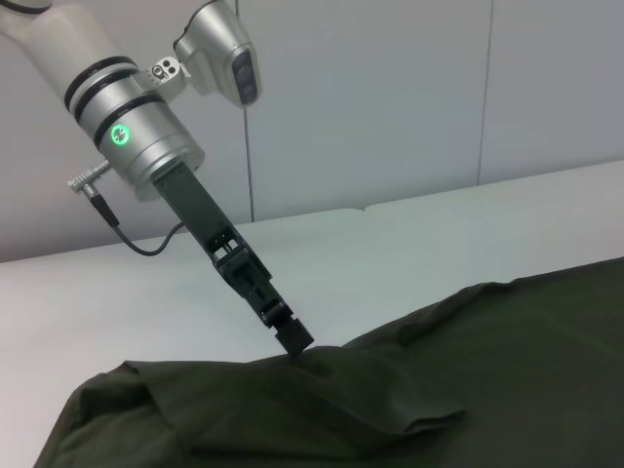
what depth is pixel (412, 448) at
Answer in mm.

Roughly 385 millimetres from the viewpoint.

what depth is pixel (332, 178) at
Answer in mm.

Roughly 891 millimetres from the viewpoint.

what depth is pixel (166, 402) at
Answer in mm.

Roughly 424 millimetres from the viewpoint.

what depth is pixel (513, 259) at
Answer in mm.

Roughly 675 millimetres from the viewpoint.

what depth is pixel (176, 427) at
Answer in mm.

Roughly 403 millimetres from the viewpoint.

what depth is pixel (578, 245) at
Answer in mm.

Roughly 708 millimetres from the viewpoint.

